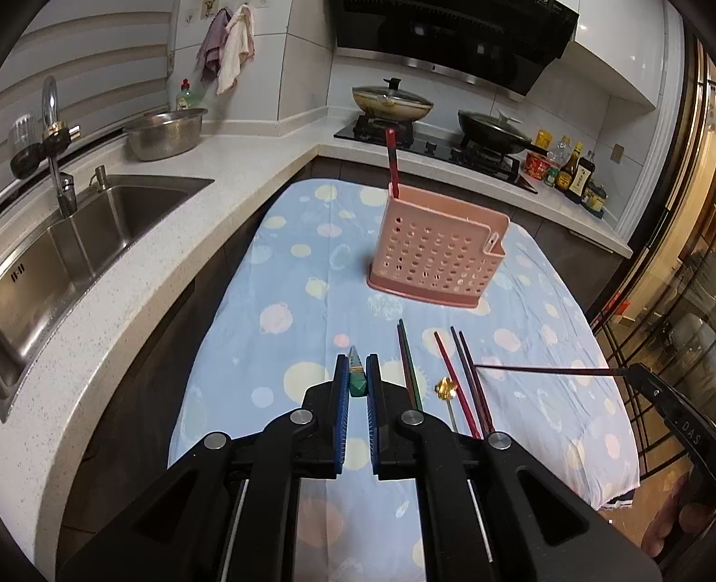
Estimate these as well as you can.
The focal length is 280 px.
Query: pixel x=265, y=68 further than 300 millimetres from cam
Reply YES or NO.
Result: YES
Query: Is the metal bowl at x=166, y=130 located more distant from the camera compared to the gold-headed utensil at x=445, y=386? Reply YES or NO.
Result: YES
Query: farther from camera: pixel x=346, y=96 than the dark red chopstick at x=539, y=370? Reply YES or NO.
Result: YES
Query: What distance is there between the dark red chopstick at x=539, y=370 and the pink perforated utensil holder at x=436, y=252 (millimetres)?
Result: 244 millimetres
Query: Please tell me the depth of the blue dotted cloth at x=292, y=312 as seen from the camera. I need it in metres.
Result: 0.359 metres
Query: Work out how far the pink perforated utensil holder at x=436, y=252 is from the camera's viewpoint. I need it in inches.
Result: 14.3 inches
